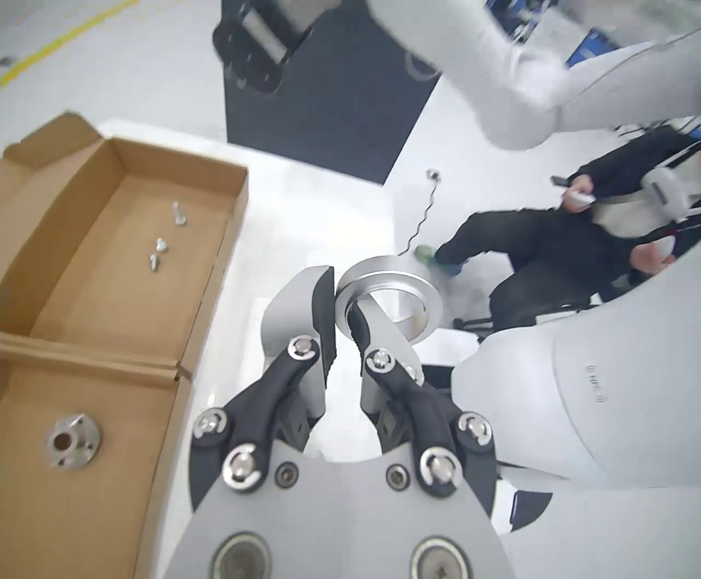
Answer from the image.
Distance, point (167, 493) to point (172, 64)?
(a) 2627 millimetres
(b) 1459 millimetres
(a)
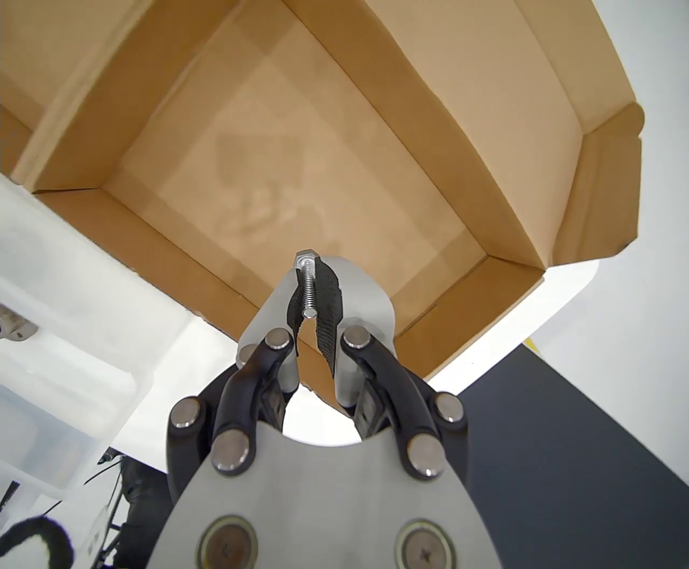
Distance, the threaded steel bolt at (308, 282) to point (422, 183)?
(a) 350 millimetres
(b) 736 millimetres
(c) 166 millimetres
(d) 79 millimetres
(c)
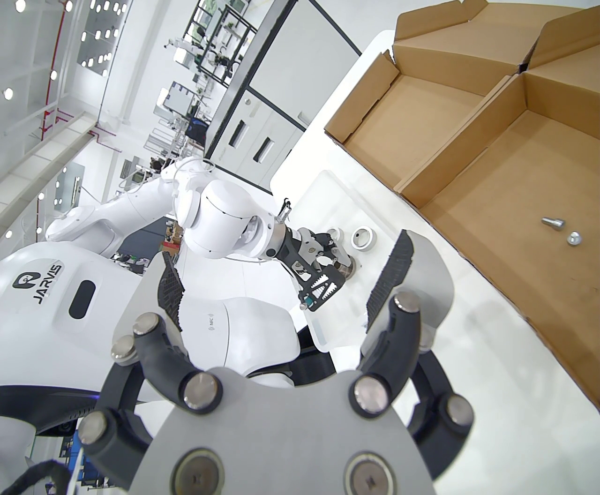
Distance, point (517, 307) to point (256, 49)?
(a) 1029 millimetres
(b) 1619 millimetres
(a)
